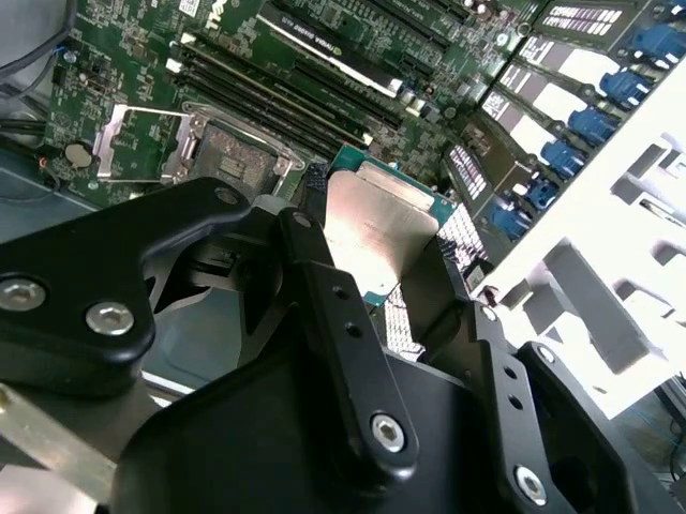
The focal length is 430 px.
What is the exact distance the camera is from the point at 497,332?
11.2cm

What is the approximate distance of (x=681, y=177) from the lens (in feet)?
1.09

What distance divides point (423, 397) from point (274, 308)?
0.04 metres

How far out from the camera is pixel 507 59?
11.73 inches

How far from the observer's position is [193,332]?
0.32 metres

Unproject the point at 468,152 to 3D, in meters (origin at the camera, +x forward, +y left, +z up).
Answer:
(0.290, -0.087, 0.070)

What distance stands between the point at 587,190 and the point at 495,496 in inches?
6.54

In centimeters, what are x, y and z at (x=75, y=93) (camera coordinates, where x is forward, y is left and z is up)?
(31.9, 20.2, 12.3)

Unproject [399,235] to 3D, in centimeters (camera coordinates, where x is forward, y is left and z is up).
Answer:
(14.8, -2.0, 0.7)

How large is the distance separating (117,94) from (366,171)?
0.27m

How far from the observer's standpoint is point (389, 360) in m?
0.09

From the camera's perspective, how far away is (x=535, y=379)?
106 mm

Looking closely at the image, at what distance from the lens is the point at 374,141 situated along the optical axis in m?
0.33

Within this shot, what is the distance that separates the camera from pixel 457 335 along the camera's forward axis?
115 millimetres

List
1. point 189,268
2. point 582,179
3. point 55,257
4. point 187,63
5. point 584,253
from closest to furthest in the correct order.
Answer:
point 55,257, point 189,268, point 582,179, point 187,63, point 584,253

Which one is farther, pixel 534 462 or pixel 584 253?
pixel 584 253

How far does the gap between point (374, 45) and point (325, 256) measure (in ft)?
0.80

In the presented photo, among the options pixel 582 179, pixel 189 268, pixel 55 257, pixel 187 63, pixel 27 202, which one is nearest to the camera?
pixel 55 257

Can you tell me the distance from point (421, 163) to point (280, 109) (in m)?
0.12

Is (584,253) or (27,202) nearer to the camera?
(27,202)

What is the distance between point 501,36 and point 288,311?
0.936ft

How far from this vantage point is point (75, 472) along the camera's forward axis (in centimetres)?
6.0
